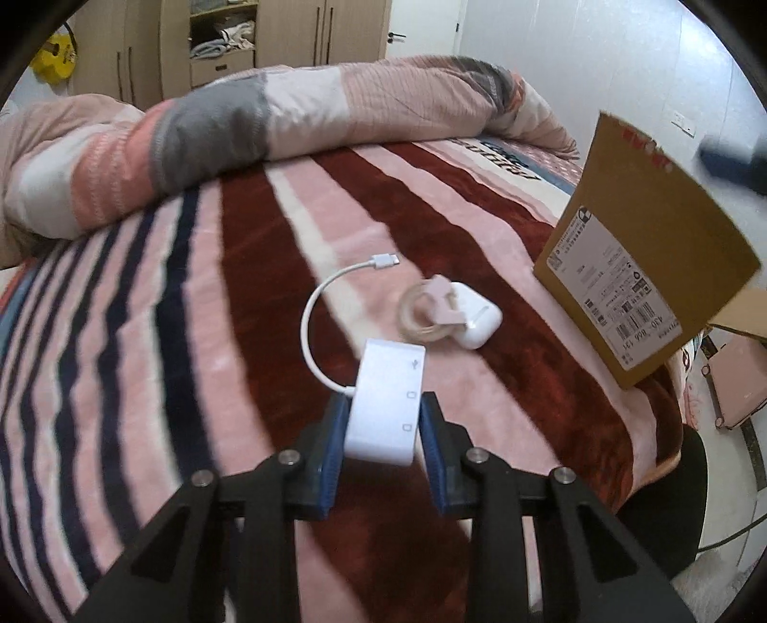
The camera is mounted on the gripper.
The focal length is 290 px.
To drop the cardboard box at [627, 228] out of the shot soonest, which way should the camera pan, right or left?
left
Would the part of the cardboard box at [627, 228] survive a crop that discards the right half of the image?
no
